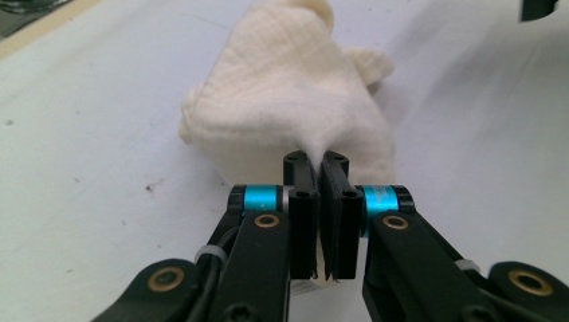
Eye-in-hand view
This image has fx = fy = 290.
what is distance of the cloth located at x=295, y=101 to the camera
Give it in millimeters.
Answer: The distance from the camera to the cloth located at x=295, y=101 is 135 mm.
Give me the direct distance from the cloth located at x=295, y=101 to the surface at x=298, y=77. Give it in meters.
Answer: The surface at x=298, y=77 lies at a distance from the cloth located at x=295, y=101 of about 0.031 m.
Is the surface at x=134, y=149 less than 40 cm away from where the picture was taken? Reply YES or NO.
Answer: YES
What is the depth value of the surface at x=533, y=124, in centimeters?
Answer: The distance between the lens and the surface at x=533, y=124 is 20.5 cm.
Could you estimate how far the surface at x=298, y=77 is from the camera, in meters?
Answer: Measured from the camera, the surface at x=298, y=77 is 0.160 m away.
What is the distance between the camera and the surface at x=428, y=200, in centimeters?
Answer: The z-distance from the camera to the surface at x=428, y=200 is 18.1 cm.
